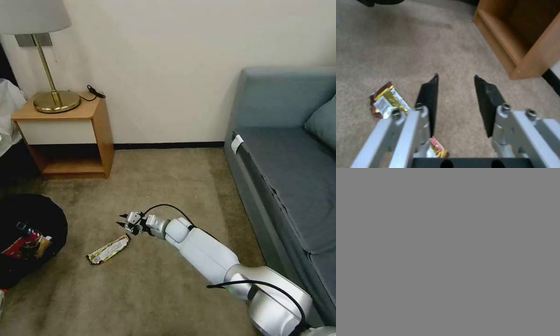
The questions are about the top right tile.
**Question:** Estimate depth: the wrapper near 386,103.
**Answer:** It's about 27.5 centimeters away.

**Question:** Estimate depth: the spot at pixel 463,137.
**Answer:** It's about 30.7 centimeters away.

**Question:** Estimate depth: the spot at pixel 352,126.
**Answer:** It's about 23.2 centimeters away.

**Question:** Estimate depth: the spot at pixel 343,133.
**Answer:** It's about 22.1 centimeters away.

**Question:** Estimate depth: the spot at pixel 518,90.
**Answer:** It's about 52.1 centimeters away.

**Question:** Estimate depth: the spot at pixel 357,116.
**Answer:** It's about 24.3 centimeters away.

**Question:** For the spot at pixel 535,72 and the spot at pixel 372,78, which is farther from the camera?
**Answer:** The spot at pixel 535,72 sits farther back.

